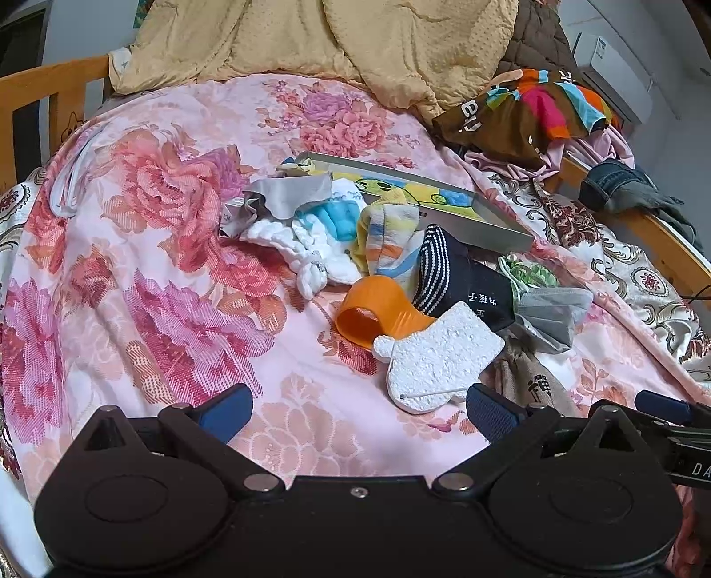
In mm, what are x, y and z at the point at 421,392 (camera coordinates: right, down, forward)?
(41, 57, 211)

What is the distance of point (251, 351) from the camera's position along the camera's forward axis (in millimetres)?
197

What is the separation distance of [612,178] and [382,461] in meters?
0.730

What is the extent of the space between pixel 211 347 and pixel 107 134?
308 mm

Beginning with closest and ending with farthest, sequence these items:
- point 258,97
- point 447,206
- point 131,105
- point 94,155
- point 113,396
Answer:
point 113,396 → point 94,155 → point 131,105 → point 447,206 → point 258,97

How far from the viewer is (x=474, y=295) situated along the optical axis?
27.7 centimetres

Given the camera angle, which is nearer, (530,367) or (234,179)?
(530,367)

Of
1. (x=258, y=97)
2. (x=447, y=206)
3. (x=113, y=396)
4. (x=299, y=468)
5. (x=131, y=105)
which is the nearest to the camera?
(x=113, y=396)

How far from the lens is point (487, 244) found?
422 millimetres

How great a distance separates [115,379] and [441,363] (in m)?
0.203

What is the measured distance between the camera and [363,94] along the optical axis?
783 millimetres

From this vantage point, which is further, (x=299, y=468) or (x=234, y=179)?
(x=234, y=179)

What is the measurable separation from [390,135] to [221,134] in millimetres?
453

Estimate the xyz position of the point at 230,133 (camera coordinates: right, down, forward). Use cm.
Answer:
(-23.4, -31.5, 51.3)

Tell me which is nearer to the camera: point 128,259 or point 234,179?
point 128,259

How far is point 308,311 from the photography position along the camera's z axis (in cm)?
26.5

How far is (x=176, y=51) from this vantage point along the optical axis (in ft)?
2.038

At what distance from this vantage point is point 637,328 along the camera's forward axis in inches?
14.09

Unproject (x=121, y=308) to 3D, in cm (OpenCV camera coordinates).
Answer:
(-13.1, 0.1, 14.9)

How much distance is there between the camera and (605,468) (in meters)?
0.053

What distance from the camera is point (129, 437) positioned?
0.221ft

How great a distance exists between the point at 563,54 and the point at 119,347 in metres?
1.437

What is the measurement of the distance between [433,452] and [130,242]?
0.247m
